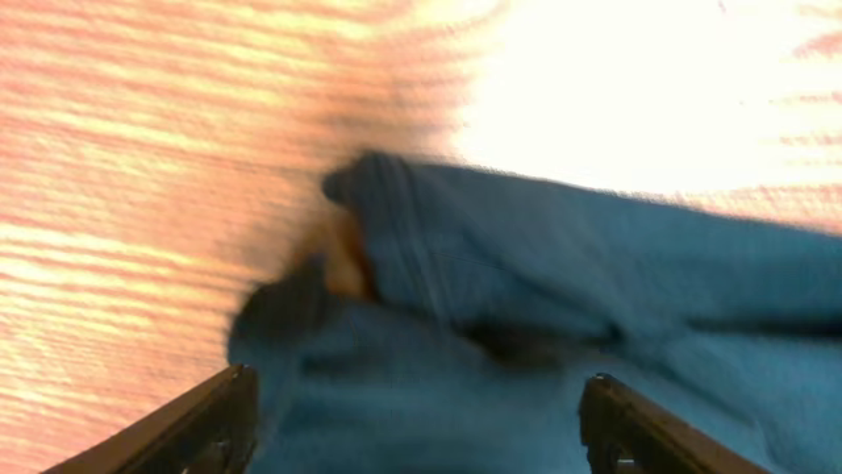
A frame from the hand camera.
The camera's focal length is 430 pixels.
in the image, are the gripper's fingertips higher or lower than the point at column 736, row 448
Higher.
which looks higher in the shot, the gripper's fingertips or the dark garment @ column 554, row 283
The dark garment @ column 554, row 283.
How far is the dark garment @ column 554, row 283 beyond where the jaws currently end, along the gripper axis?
65 millimetres.
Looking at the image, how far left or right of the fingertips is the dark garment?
Right by 50 millimetres.
